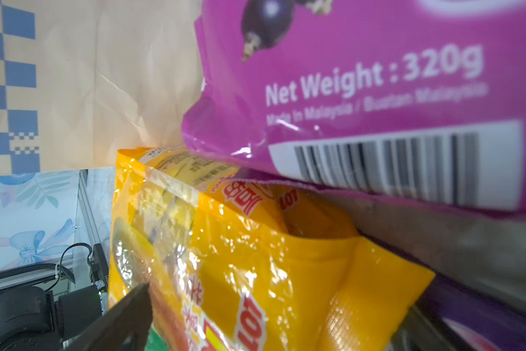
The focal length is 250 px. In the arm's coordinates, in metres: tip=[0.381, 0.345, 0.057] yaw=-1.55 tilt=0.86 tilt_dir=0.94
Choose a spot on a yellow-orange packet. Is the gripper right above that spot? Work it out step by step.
Yellow-orange packet: at (259, 261)
Spot straight below the gripper: (274, 299)
Error right in the picture ≈ 0.012 m, after correcting for the viewing angle (in raw pixels, the point is left of the landing spot)
Error up in the picture ≈ 0.023 m
Picture right, in the arm's axes = (cos(yaw), sin(yaw)) = (cos(-1.55), sin(-1.55)) = (0.021, -1.000)
Picture up, in the arm's axes = (-sin(yaw), cos(yaw)) = (1.000, 0.021)
Move = error right × picture right + error up × picture up = 0.012 × (0.021, -1.000) + 0.023 × (1.000, 0.021) = (0.023, -0.012) m
Target = tip + move = (0.381, 0.345) + (0.023, -0.012) = (0.404, 0.333) m
Length of the move = √(0.023² + (-0.012)²) = 0.026 m
Lined up (within 0.02 m)? 0.026 ≥ 0.02, so no
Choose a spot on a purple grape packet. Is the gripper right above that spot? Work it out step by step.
Purple grape packet: at (392, 71)
Spot straight below the gripper: (274, 299)
Error right in the picture ≈ 0.050 m
Error up in the picture ≈ 0.065 m
Picture right, in the arm's axes = (cos(yaw), sin(yaw)) = (cos(-1.55), sin(-1.55)) = (0.021, -1.000)
Picture up, in the arm's axes = (-sin(yaw), cos(yaw)) = (1.000, 0.021)
Move = error right × picture right + error up × picture up = 0.050 × (0.021, -1.000) + 0.065 × (1.000, 0.021) = (0.066, -0.049) m
Target = tip + move = (0.381, 0.345) + (0.066, -0.049) = (0.447, 0.296) m
Length of the move = √(0.066² + (-0.049)²) = 0.082 m
Lined up (within 0.02 m)? 0.082 ≥ 0.02, so no
